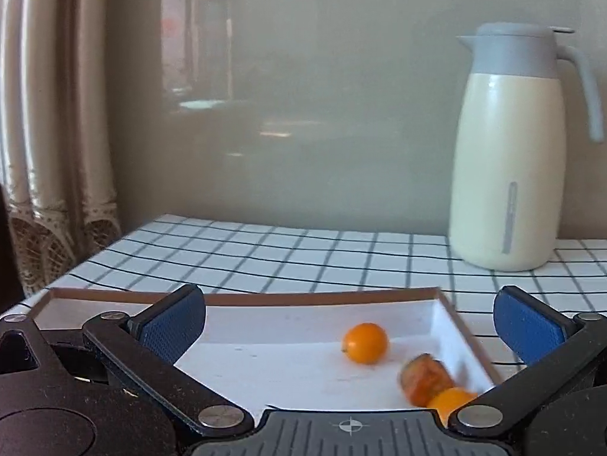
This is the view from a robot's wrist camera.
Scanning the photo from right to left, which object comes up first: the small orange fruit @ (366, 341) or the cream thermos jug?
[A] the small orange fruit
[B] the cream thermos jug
[B]

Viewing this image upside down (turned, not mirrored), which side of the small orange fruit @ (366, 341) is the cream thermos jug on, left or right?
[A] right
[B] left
[B]

